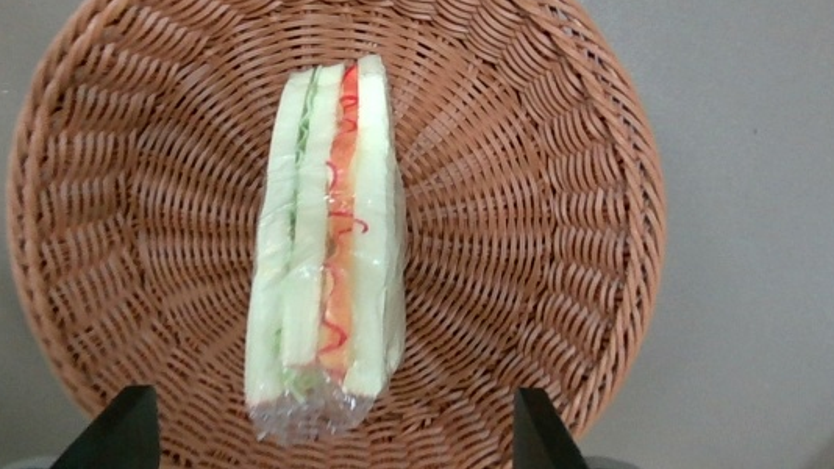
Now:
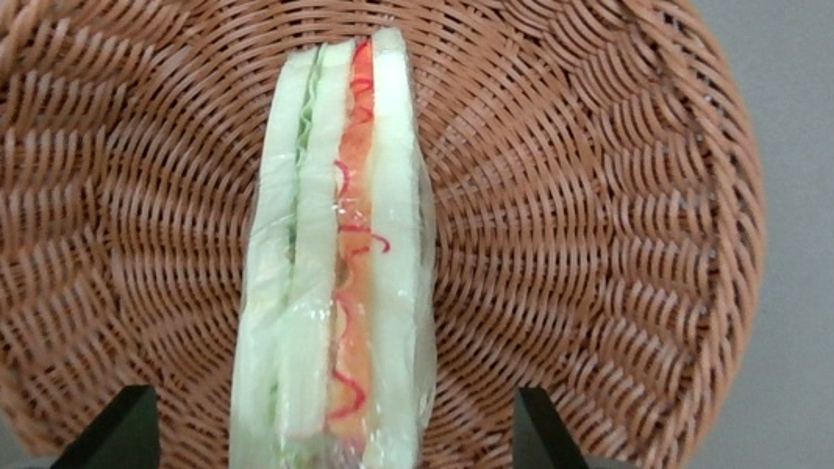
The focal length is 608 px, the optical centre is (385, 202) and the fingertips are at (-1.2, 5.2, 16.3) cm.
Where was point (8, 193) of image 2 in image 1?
[59, 183]
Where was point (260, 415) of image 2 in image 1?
[268, 349]
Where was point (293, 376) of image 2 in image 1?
[293, 322]
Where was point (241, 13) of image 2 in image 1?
[251, 38]
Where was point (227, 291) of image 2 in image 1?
[235, 267]
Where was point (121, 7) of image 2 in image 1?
[155, 33]
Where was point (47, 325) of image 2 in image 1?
[87, 293]
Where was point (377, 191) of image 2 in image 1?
[359, 185]
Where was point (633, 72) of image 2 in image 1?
[565, 94]
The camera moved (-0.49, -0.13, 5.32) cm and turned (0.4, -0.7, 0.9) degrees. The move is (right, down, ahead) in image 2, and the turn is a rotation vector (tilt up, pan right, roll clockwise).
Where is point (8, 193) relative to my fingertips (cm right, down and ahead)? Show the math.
Match in image 1: (59, 183)
Lens distortion: small
With the camera's turn undone = (59, 183) rotated by (-0.4, 0.7, -0.9) degrees = (68, 192)
Shift in x = 68 − 8 = 60 px
Pixels from centre = 68 − 385 = -317 px
Depth = (focal length × move right − pixels from centre × move ahead) ÷ shift = (608 × (-0.49) − (-317) × 5.32) ÷ 60 = (-297.92 − (-1686.44)) ÷ 60 = 1388.52 ÷ 60 = 23.1 cm
Right of the camera = (x − centre x) × depth ÷ focal length = (8 − 385) × 23.1 ÷ 608 = -14.3 cm
Down from the camera = (y − centre y) × depth ÷ focal length = (193 − 202) × 23.1 ÷ 608 = -0.3 cm
Offset = (right, down, depth) − fingertips = (-14.3, -0.3, 23.1) − (-1.2, 5.2, 16.3) = (-13.1, -5.5, 6.8) cm
Between the fingers? no
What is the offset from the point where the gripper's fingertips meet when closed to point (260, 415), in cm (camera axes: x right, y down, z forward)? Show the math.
Match in image 1: (268, 349)
Lens distortion: small
With the camera's turn undone = (268, 349) rotated by (-0.4, 0.7, -0.9) degrees = (278, 355)
Shift in y = 355 − 415 = -60 px
Pixels from centre = 355 − 202 = 153 px
Depth = (focal length × move down − pixels from centre × move ahead) ÷ shift = (608 × (-0.13) − 153 × 5.32) ÷ (-60) = (-79.04 − 813.96) ÷ (-60) = -893 ÷ (-60) = 14.9 cm
Right of the camera = (x − centre x) × depth ÷ focal length = (260 − 385) × 14.9 ÷ 608 = -3.1 cm
Down from the camera = (y − centre y) × depth ÷ focal length = (415 − 202) × 14.9 ÷ 608 = 5.2 cm
Offset = (right, down, depth) − fingertips = (-3.1, 5.2, 14.9) − (-1.2, 5.2, 16.3) = (-1.9, 0.0, -1.4) cm
Between the fingers? yes
